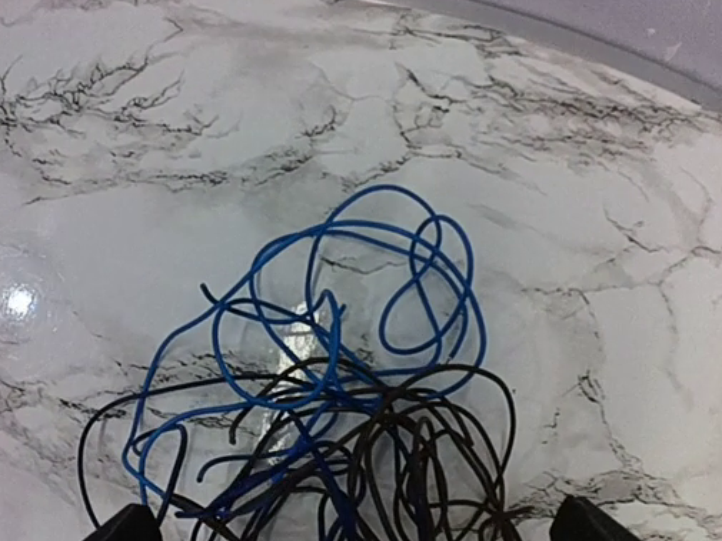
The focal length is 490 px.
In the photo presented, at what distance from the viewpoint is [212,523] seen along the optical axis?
0.15 m

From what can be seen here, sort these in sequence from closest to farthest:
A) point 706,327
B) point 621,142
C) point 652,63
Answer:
point 706,327 → point 621,142 → point 652,63

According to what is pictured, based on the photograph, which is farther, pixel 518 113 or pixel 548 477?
pixel 518 113

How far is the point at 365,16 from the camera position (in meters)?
0.23

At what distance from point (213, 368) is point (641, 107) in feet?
0.77

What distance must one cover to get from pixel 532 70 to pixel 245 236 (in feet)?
0.52

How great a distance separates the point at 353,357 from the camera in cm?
17.5

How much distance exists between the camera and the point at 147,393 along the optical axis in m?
0.17

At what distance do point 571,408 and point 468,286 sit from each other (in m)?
0.06

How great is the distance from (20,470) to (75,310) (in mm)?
72

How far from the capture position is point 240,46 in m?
0.22

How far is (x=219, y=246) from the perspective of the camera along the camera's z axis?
0.19 metres

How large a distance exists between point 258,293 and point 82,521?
4.55 inches

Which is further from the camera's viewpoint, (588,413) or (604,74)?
(604,74)

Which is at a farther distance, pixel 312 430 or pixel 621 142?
pixel 621 142

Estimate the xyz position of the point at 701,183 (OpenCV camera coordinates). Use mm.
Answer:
(170, -45, 205)

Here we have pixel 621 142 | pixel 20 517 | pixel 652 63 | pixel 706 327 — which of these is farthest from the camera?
pixel 652 63

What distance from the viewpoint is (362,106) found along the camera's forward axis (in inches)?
8.18

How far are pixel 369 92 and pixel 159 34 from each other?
11.6cm

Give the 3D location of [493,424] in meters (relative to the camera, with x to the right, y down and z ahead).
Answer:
(0.049, 0.056, 0.170)

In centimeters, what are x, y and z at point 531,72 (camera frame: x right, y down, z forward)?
(8.3, -9.7, 21.9)

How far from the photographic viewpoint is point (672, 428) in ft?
0.56

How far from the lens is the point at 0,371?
167 mm
